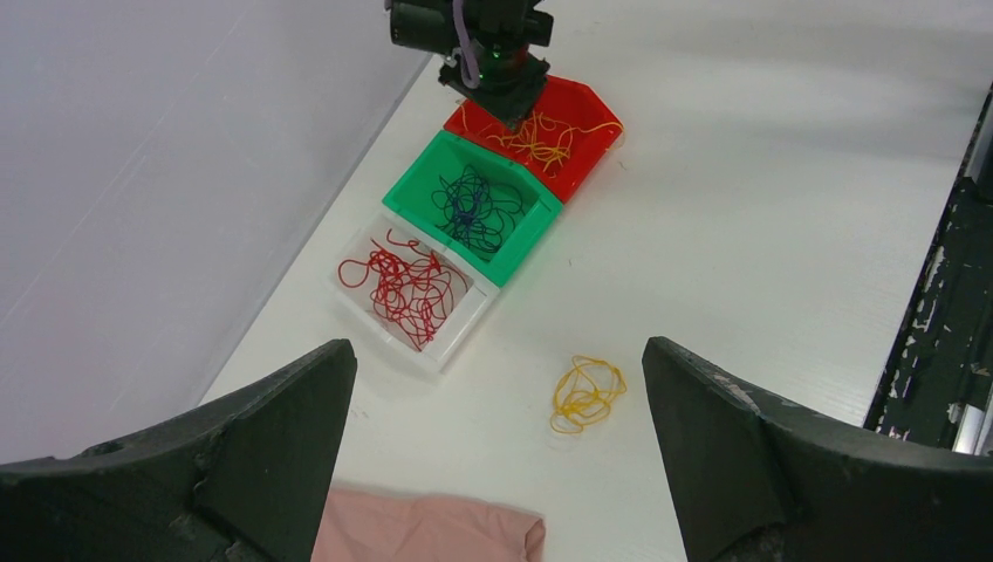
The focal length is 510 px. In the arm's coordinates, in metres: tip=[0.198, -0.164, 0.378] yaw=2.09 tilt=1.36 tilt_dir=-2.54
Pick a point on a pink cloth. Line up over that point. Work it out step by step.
Pink cloth: pixel (377, 529)
Where the gripper would land: (658, 470)
Error right in the picture ≈ -0.273 m
Error up in the picture ≈ -0.047 m
Picture right, in the arm's axes = (cos(yaw), sin(yaw)) = (cos(2.09), sin(2.09)) = (-0.496, 0.868)
Picture up, in the arm's axes = (-sin(yaw), cos(yaw)) = (-0.868, -0.496)
Move = error right × picture right + error up × picture up = -0.273 × (-0.496, 0.868) + (-0.047) × (-0.868, -0.496) = (0.176, -0.214) m
New position = tip + move = (0.198, -0.164) + (0.176, -0.214) = (0.374, -0.378) m
Distance to move = √(0.176² + (-0.214)²) = 0.277 m
Lined up before moving (within 0.02 m)? 0.277 ≥ 0.02, so no
